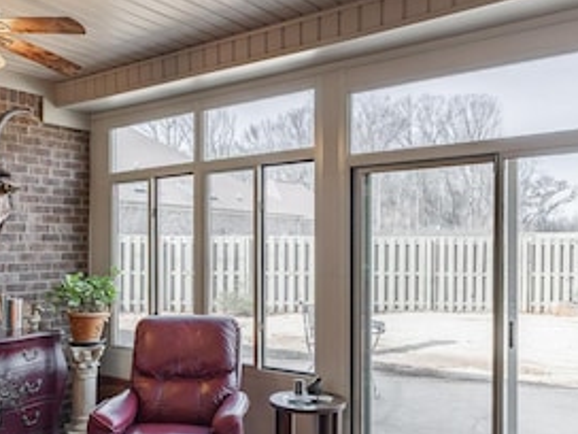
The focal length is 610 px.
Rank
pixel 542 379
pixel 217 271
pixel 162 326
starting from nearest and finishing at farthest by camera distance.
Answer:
pixel 542 379 → pixel 162 326 → pixel 217 271

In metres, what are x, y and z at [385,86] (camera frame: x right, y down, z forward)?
(0.56, -0.76, 3.82)

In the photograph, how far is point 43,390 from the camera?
162 inches

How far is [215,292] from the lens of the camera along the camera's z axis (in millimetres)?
4547

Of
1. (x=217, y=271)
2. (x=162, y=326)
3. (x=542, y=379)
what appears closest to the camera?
(x=542, y=379)

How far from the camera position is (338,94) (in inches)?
157

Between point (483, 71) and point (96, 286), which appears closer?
point (483, 71)

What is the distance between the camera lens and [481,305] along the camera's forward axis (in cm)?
345

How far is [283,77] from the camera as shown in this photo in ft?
13.9

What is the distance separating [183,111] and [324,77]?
4.11ft

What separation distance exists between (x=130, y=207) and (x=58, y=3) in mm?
1947

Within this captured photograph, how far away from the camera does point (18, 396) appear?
3.93 m

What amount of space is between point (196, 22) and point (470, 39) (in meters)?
1.63

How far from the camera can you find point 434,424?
11.8 ft

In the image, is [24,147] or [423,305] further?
[24,147]

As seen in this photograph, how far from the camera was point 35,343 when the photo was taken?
162 inches

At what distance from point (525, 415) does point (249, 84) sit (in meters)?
2.74

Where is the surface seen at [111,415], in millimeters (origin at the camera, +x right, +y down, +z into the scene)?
(-979, 1093, 3220)

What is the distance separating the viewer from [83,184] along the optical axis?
530 cm

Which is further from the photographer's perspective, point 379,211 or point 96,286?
point 96,286

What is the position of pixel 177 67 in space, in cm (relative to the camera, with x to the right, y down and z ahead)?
(-80, -104, 440)

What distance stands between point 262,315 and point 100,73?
2.28m

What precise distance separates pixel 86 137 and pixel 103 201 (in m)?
0.59
